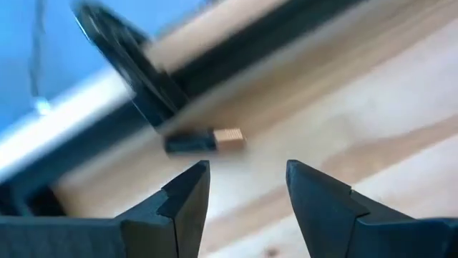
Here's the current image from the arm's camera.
sideways alignment to the single battery at pixel column 205, row 140 (centimetres; count left as positive) ... +2.5
approach-axis distance from the fingertips to the single battery at pixel column 205, row 140 (centimetres) ... 3.0
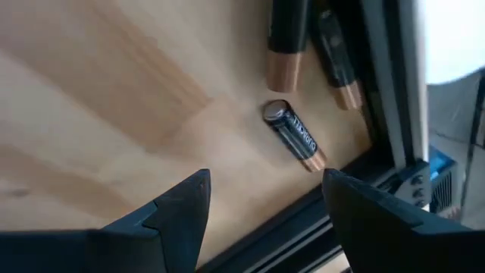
sideways alignment to the black frame rail at pixel column 318, row 220 (centimetres; positive means left) ... -3.5
approach-axis distance from the fingertips to the black frame rail at pixel column 318, row 220 (centimetres) ... 3.3
